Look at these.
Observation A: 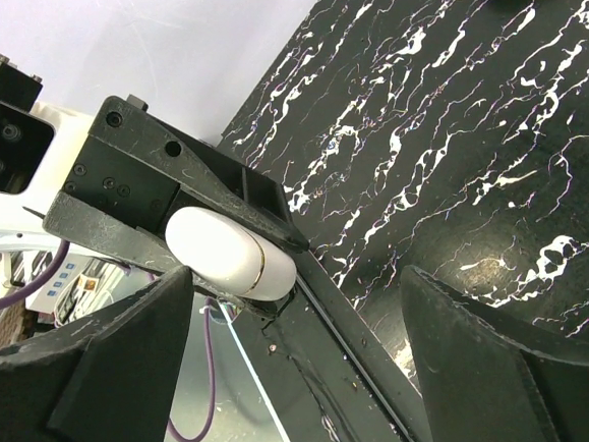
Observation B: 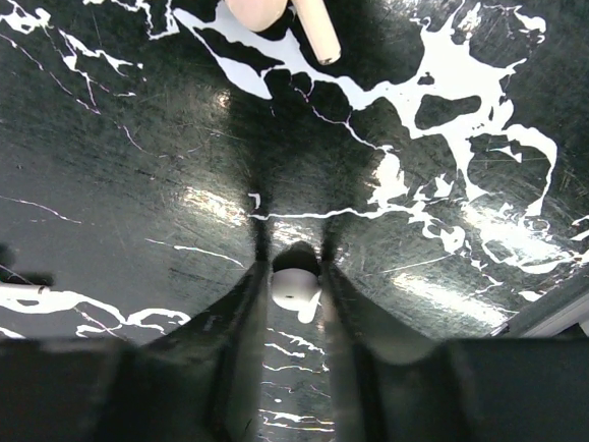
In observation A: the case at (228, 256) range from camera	0.14m.
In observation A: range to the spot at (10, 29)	0.53m.
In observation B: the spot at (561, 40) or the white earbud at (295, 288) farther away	The white earbud at (295, 288).
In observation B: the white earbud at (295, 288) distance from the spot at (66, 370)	0.11m.
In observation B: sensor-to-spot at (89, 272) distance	0.15m.
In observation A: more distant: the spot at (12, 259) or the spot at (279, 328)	The spot at (12, 259).
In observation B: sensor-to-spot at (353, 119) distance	0.11m.
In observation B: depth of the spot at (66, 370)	0.03m.
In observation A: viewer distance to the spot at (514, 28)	0.43m.
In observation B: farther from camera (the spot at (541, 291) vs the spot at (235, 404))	The spot at (541, 291).
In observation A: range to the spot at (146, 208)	0.21m.
